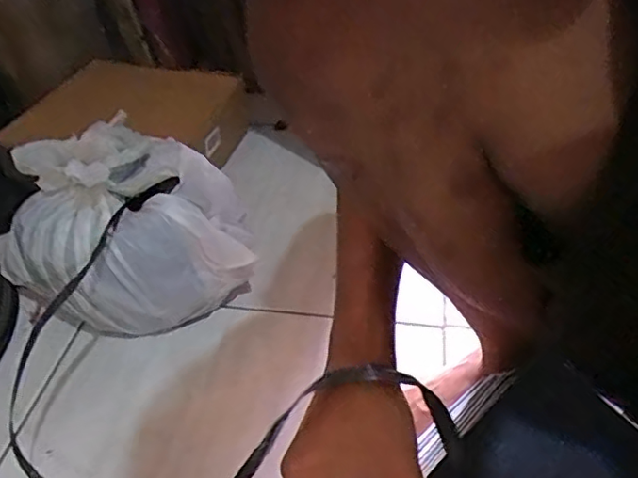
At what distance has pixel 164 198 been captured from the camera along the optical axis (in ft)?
1.81

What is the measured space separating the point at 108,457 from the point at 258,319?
0.20 meters

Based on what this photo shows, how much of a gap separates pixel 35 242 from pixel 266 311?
0.802ft

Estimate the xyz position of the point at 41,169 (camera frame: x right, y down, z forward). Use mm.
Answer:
(-278, -70, 575)

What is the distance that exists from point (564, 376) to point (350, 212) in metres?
0.17

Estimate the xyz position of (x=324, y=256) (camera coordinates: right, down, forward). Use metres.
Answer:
(0.007, 0.021, 0.710)

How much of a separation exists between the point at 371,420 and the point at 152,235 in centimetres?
30.3

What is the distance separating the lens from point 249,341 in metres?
0.61

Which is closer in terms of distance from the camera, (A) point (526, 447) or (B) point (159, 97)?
(A) point (526, 447)

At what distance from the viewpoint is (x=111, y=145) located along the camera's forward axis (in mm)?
571

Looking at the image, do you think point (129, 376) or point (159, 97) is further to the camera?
point (159, 97)

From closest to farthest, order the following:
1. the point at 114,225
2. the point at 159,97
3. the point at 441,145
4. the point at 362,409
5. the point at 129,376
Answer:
the point at 441,145
the point at 362,409
the point at 114,225
the point at 129,376
the point at 159,97

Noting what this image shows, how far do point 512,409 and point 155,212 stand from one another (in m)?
0.36

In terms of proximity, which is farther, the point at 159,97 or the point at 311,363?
the point at 159,97

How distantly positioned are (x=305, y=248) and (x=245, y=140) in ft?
0.77

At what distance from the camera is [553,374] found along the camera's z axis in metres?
0.35

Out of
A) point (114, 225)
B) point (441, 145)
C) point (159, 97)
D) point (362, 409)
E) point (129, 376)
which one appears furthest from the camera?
point (159, 97)

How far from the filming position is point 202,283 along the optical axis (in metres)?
0.59

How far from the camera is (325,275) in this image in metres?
0.69

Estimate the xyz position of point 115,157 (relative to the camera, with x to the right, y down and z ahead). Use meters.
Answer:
(-0.206, -0.082, 0.579)

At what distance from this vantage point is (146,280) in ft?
1.80

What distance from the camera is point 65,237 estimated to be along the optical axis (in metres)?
0.54

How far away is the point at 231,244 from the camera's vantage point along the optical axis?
593 millimetres
